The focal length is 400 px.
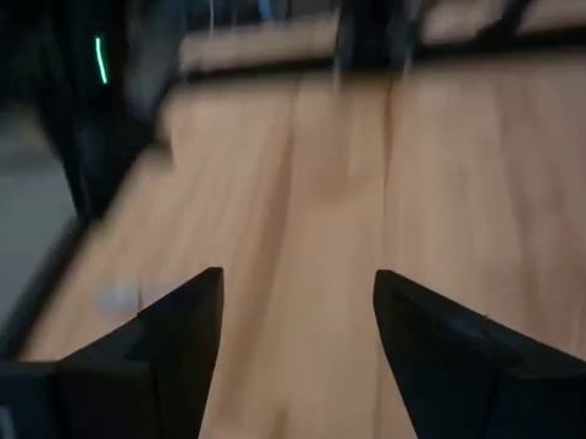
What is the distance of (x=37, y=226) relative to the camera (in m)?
2.044

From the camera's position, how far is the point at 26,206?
2.179m

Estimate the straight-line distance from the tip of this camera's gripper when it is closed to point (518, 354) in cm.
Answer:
5.6

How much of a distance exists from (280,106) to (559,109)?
38.4 centimetres

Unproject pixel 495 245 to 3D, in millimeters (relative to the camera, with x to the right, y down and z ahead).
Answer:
(204, 27, 410)

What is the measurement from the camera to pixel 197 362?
78 mm

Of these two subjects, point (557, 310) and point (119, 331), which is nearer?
point (119, 331)

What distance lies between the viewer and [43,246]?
1923mm

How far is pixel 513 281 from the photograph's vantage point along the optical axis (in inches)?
15.08

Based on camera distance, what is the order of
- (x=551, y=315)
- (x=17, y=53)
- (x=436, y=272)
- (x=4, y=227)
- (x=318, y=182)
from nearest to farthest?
1. (x=17, y=53)
2. (x=551, y=315)
3. (x=436, y=272)
4. (x=318, y=182)
5. (x=4, y=227)

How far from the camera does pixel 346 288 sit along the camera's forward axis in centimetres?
40.8

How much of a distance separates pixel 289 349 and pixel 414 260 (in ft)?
0.516

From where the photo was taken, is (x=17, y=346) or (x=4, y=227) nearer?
(x=17, y=346)

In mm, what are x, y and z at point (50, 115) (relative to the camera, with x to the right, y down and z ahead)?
(-151, -65, 237)

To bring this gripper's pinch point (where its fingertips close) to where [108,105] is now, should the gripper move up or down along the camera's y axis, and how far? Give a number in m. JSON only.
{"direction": "up", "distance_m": 0.091}

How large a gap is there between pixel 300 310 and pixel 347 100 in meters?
0.362

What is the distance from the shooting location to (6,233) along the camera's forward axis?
2057 mm

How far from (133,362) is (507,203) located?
1.520ft

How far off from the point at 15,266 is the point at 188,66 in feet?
5.572

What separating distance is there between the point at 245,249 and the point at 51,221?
2.006 m

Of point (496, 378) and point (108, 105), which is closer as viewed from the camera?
point (496, 378)

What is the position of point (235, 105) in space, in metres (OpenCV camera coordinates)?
(-0.100, -0.195, 0.673)

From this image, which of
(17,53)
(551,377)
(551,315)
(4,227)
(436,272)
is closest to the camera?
(551,377)

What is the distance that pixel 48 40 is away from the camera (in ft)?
0.747

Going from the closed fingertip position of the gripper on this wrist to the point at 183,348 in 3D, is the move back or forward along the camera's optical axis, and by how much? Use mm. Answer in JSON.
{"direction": "back", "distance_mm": 42}

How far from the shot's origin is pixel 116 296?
0.453m

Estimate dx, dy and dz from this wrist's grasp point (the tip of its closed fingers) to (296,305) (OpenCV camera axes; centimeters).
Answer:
(-0.1, 6.8, 29.5)
